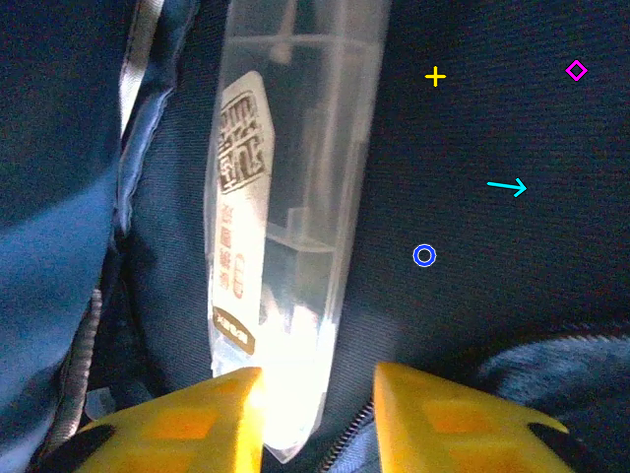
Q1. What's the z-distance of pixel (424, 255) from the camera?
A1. 8.7 cm.

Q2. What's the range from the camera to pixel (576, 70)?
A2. 6.6 cm.

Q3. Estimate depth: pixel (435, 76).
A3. 7.9 cm.

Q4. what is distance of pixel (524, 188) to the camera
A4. 7.3 cm.

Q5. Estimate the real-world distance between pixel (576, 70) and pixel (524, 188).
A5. 2.2 cm.

